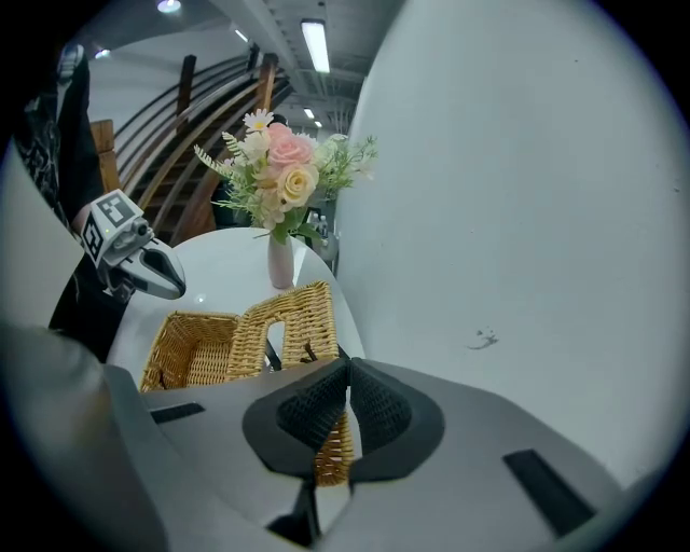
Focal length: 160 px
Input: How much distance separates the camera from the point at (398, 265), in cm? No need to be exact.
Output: ~25 centimetres
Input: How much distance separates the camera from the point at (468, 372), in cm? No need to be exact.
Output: ~11 centimetres
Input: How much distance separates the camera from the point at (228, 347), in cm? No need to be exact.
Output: ~22 centimetres
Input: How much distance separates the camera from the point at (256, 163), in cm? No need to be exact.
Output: ~14 centimetres
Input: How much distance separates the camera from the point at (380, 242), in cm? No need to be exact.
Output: ~34 centimetres
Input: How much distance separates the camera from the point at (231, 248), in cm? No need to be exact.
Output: ~45 centimetres
